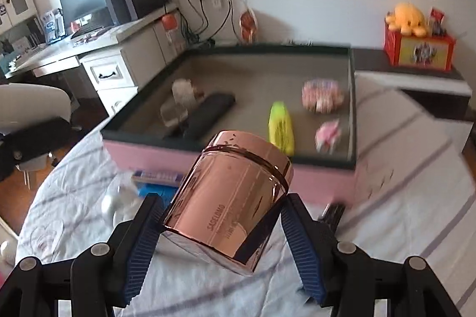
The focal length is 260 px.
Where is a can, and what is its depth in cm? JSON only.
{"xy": [230, 195], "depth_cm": 9.3}
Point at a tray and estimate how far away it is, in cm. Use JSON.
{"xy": [253, 81], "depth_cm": 40.9}
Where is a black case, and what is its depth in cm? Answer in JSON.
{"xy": [208, 111], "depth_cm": 35.0}
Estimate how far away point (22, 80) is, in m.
1.473
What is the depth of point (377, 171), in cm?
22.5
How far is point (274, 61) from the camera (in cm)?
39.7
